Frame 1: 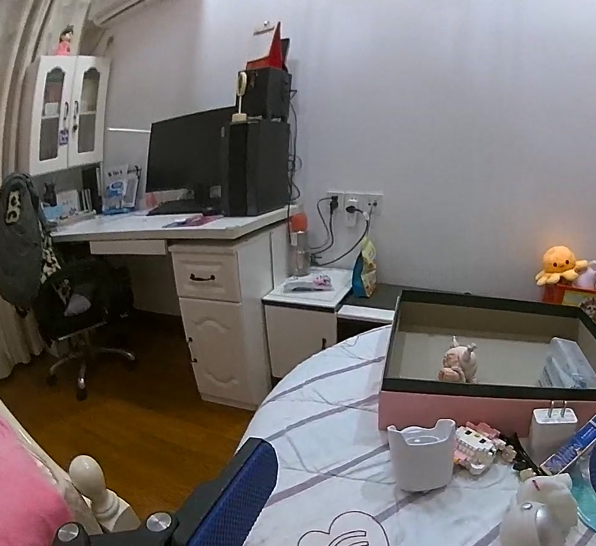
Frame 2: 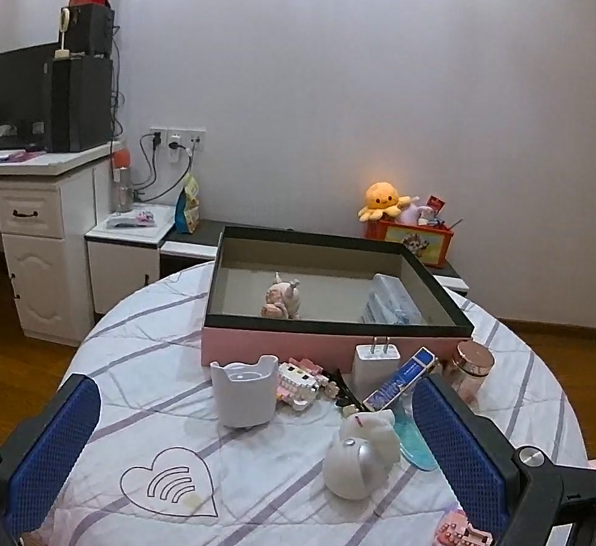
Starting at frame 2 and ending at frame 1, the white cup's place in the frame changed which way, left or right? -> right
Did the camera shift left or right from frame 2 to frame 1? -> left
